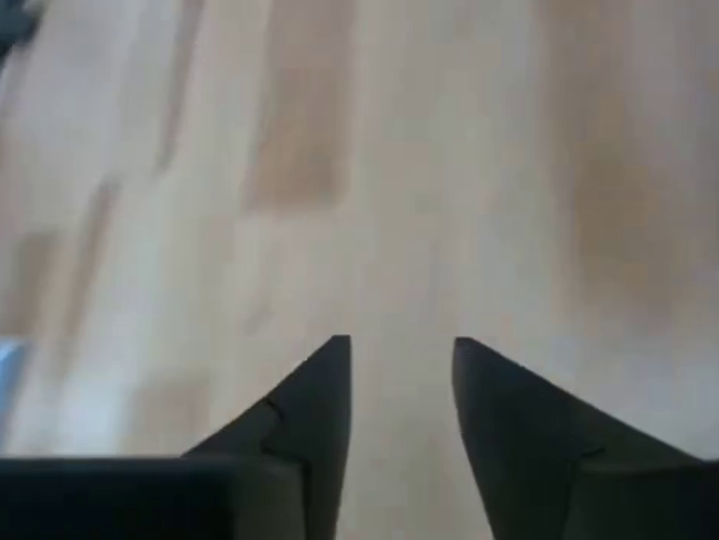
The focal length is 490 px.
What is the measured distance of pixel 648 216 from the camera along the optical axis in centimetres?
17.6

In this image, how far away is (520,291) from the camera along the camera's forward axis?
6.96 inches

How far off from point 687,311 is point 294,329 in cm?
13.7

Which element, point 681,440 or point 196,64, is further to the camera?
point 196,64

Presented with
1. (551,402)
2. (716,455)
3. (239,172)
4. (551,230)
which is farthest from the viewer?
(239,172)

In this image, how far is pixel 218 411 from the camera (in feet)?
0.620

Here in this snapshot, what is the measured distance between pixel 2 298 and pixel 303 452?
0.803ft

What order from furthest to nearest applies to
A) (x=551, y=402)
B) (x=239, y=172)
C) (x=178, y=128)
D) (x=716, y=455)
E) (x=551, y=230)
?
(x=178, y=128) > (x=239, y=172) > (x=551, y=230) > (x=716, y=455) > (x=551, y=402)

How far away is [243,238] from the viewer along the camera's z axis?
0.706 feet

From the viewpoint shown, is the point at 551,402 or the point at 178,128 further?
the point at 178,128

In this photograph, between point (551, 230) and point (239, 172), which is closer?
point (551, 230)

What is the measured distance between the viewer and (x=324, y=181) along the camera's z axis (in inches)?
8.49

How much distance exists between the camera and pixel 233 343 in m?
0.198

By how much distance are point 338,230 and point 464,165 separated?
0.058 m

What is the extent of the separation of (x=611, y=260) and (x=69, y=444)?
0.221m

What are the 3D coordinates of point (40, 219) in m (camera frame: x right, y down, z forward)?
(-0.165, -0.026, 0.252)

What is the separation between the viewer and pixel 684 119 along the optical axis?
0.185 metres

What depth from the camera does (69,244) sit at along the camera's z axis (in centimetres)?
24.1

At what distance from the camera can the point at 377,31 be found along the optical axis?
0.240 metres

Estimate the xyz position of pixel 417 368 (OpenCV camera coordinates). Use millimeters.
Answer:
(20, 35, 176)

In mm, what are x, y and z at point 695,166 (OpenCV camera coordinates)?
(121, -37, 178)

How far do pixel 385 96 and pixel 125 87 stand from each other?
0.499 ft

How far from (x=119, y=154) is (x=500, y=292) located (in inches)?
7.99
